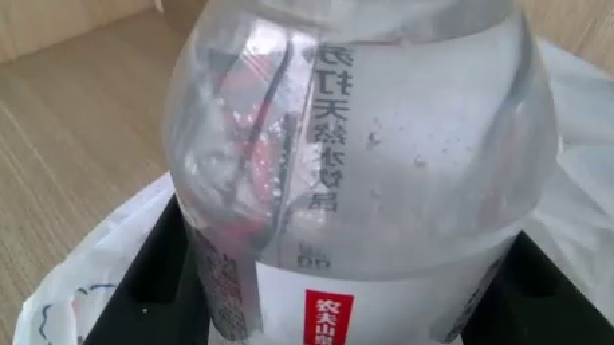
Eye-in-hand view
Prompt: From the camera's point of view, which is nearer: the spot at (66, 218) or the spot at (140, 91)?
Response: spot at (66, 218)

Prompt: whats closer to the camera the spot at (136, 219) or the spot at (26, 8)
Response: spot at (136, 219)

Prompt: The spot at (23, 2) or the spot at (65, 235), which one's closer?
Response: spot at (65, 235)

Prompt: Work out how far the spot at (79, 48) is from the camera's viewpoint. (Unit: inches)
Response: 17.9

